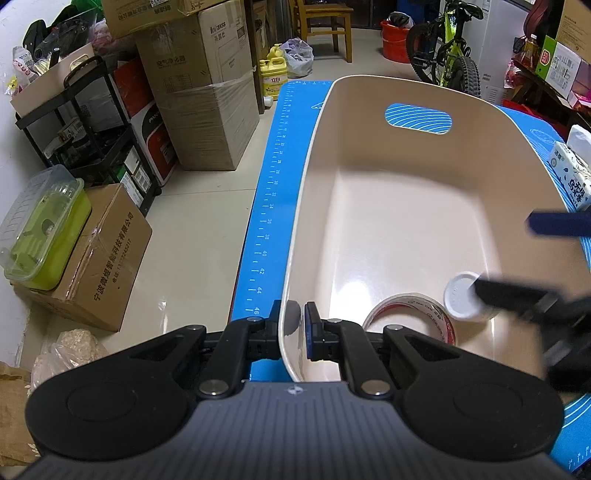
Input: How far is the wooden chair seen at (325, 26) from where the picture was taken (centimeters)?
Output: I'd estimate 171.0cm.
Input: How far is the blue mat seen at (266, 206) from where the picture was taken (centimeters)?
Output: I'd estimate 30.0cm.
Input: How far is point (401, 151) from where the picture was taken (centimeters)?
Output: I'd estimate 29.8cm.
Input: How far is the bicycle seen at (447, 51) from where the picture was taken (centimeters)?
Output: I'd estimate 73.5cm.
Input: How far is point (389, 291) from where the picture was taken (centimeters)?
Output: I'd estimate 23.1cm.
